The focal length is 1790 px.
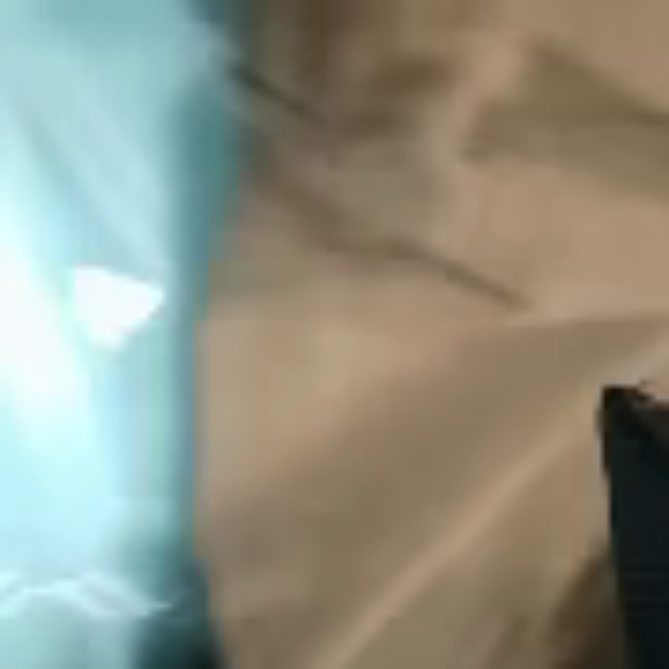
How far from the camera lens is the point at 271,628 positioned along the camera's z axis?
1.030 feet

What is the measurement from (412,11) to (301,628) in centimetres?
13.4

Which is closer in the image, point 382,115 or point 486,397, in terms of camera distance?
point 382,115

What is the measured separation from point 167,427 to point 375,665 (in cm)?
10.0

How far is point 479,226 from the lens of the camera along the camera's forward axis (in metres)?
0.26

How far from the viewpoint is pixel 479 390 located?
294mm

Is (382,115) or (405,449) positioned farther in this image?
(405,449)

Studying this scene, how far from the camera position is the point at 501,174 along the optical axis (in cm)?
25.6

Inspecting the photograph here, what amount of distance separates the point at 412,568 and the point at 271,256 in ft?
0.34

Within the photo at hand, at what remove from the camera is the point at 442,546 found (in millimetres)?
330

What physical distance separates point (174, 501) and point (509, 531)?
0.267 feet

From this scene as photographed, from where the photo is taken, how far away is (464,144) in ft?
0.81

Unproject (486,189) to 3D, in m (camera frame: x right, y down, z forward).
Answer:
(0.022, -0.021, 0.257)

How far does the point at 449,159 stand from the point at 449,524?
0.312ft

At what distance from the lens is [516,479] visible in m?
0.32

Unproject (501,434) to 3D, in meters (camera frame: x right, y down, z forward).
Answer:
(0.028, 0.017, 0.308)

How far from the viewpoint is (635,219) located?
281mm

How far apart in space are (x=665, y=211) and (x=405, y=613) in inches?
3.75

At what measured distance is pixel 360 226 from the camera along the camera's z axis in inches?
9.78

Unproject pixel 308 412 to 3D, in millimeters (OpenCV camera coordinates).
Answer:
(-4, 12, 274)
